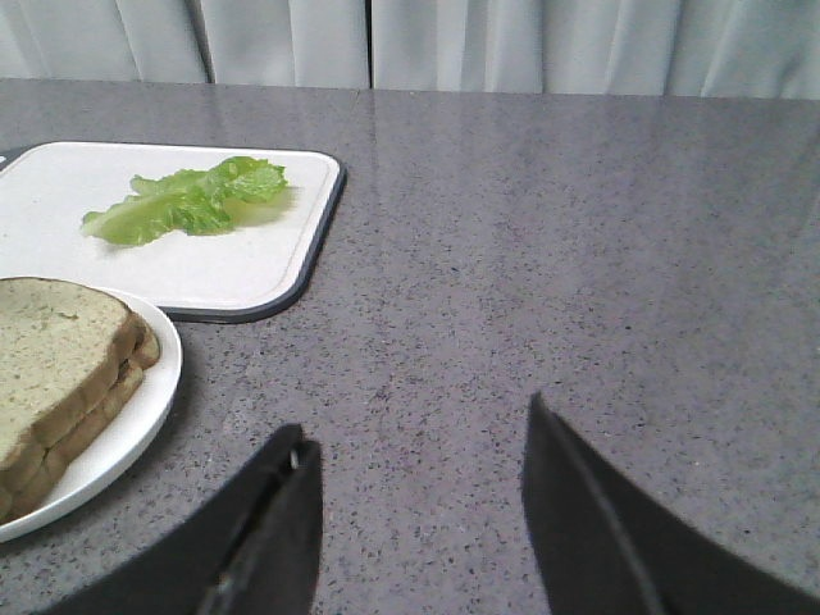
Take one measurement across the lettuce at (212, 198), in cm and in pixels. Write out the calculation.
Actual span ~ 15.1 cm
Opposite edges: (82, 223), (286, 184)
Span in the image = sqrt((286 - 82)**2 + (223 - 184)**2) = 208 px
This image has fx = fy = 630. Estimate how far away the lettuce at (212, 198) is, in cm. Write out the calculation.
Distance = focal length * actual span / span in the image = 630 * 15.1 / 208 = 45.7 cm
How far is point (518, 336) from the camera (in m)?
0.405
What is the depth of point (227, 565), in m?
0.071
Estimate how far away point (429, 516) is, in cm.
30.3
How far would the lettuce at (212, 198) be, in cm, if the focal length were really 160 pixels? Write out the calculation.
Distance = focal length * actual span / span in the image = 160 * 15.1 / 208 = 11.6 cm
